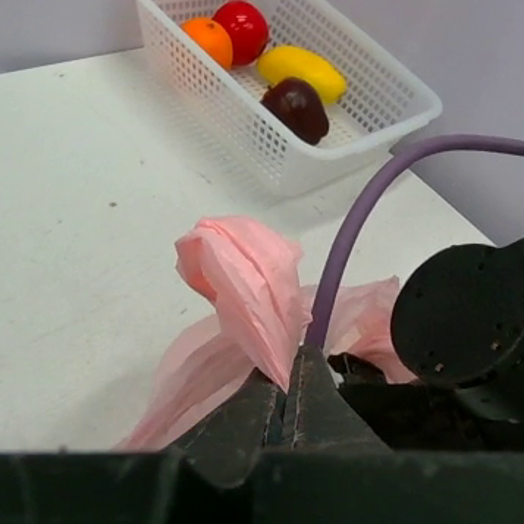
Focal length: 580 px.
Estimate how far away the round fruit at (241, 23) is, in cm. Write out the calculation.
Physical size ≈ 7.4 cm
Edge pixels: (231, 0), (256, 56)
Size in pixels = √((256 - 231)² + (56 - 0)²) = 61 px
Depth = focal length × physical size / size in pixels = 580 × 7.4 / 61 = 70.4 cm
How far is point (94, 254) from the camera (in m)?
0.532
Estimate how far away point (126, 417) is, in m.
0.452
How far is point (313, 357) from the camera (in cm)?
13.5
